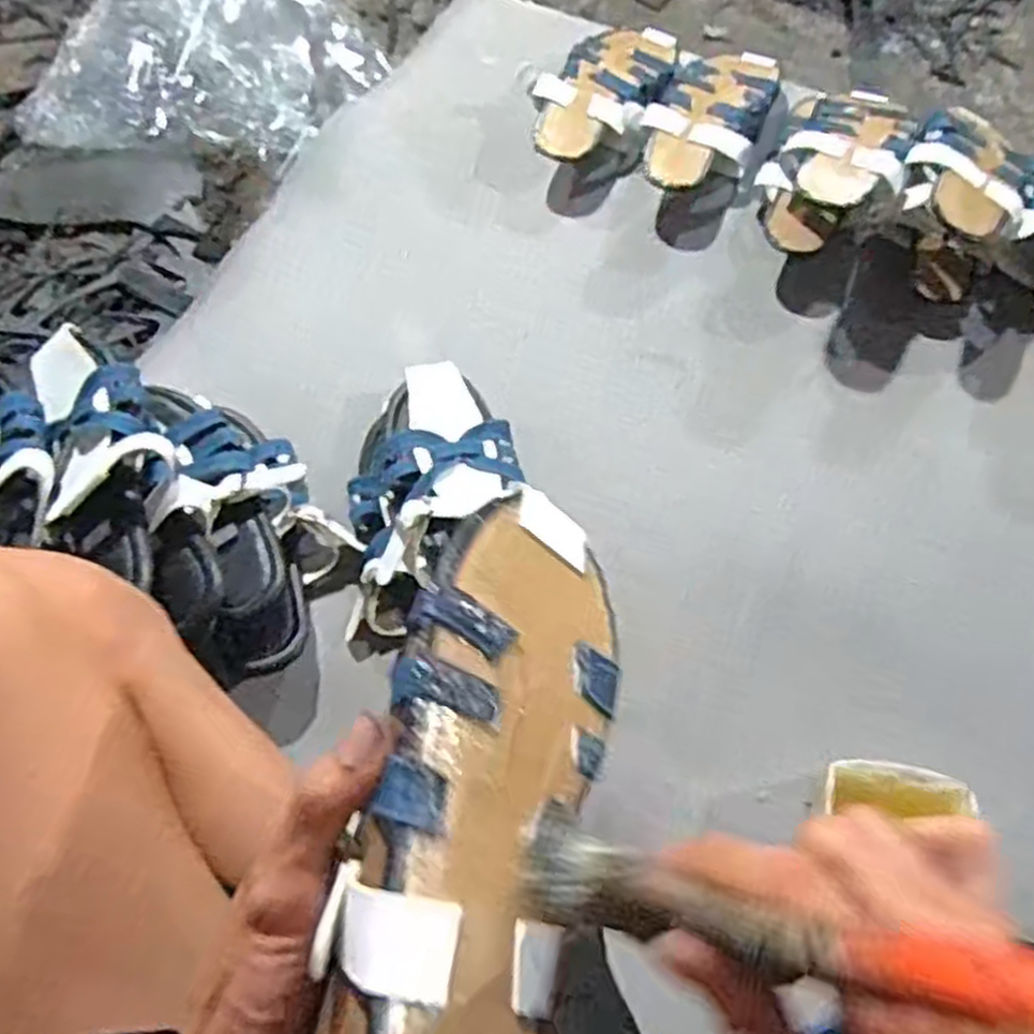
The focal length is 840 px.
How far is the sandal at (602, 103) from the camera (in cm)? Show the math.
Edges: (533, 138), (676, 38)
Actual span: about 18.1 cm
Span in pixels = sqrt((676 - 533)^2 + (138 - 38)^2) = 174 px
Distance = focal length * actual span / span in pixels = 840 * 18.1 / 174 = 87.4 cm
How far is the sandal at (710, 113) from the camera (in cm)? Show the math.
Edges: (641, 120), (766, 119)
Actual span: about 12.5 cm
Span in pixels = sqrt((766 - 641)^2 + (120 - 119)^2) = 125 px
Distance = focal length * actual span / span in pixels = 840 * 12.5 / 125 = 84.0 cm
